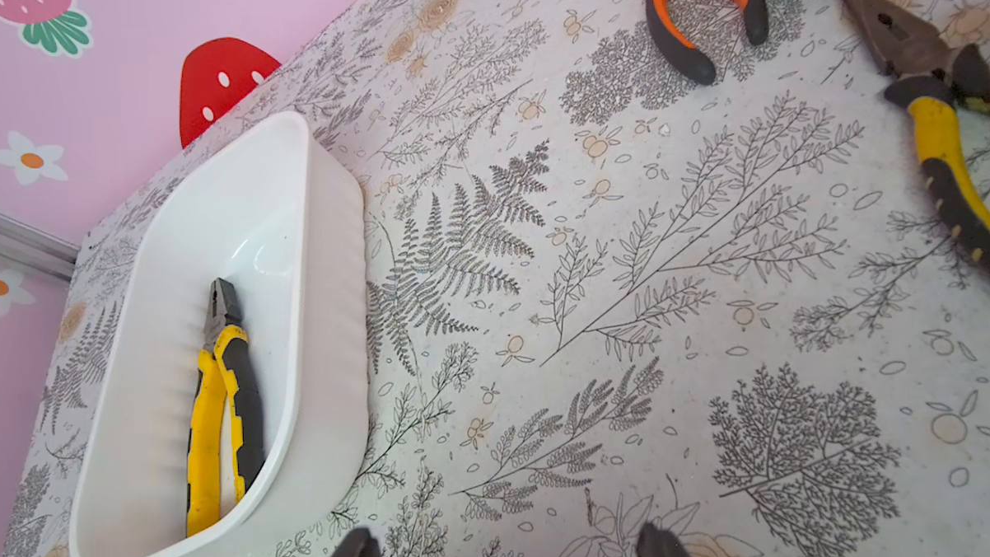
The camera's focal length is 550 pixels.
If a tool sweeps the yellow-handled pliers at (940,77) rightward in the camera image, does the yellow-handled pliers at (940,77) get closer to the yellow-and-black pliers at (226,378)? no
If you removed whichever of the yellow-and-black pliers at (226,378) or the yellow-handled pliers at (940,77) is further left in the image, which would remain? the yellow-handled pliers
